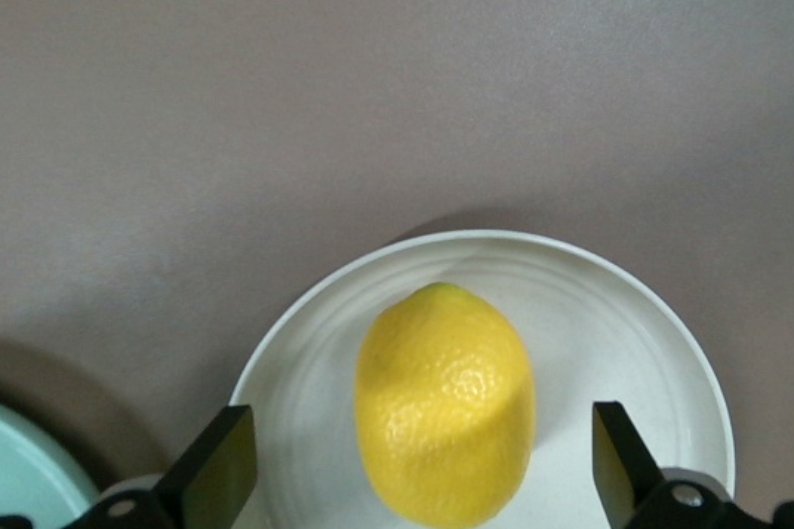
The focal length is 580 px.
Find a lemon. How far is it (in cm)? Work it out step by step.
Position in the image: (445, 384)
Opposite edges: (354, 407), (534, 407)
Size in the image = 534 - 354 = 180 px
Actual size ~ 6.0 cm
Depth = focal length * actual size / size in the image = 580 * 6.0 / 180 = 19.3 cm
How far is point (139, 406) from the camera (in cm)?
24.0
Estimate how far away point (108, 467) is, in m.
0.242
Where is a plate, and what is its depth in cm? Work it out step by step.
Position in the image: (602, 340)
Opposite edges: (234, 392), (720, 392)
Size in the image = 720 - 234 = 486 px
Actual size ~ 18.4 cm
Depth = focal length * actual size / size in the image = 580 * 18.4 / 486 = 22.0 cm
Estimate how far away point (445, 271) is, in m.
0.225
